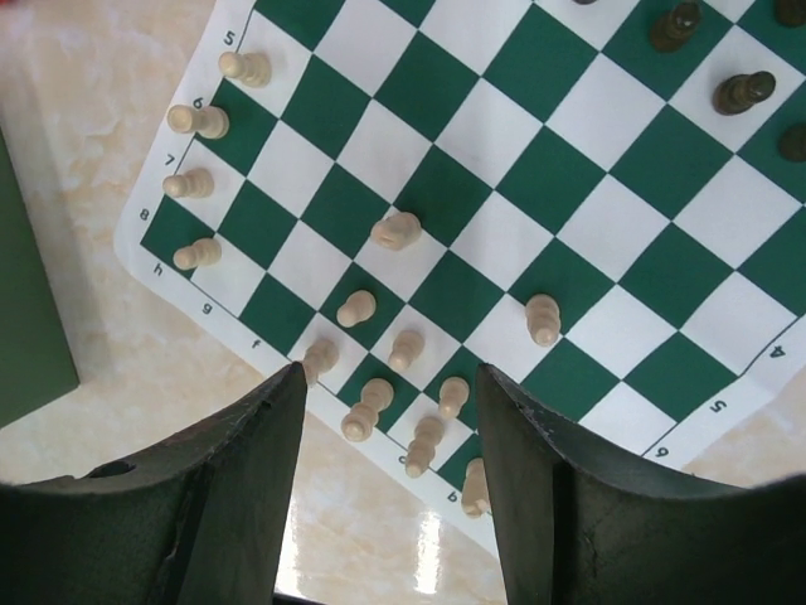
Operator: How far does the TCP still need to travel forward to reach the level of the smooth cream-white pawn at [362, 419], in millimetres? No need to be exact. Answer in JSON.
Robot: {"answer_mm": 34}
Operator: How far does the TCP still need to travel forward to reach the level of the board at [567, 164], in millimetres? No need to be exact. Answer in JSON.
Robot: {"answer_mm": 118}
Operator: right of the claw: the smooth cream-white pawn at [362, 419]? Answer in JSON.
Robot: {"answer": false}
